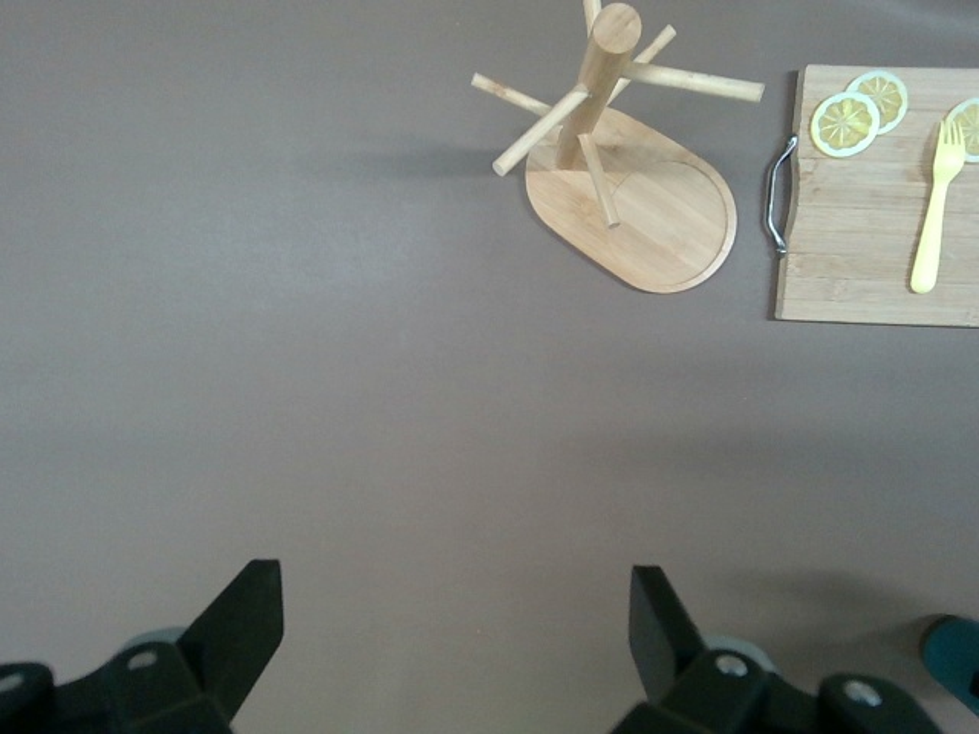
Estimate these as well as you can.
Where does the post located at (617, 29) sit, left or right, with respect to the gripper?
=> right
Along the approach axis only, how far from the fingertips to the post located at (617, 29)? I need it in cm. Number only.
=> 15.1
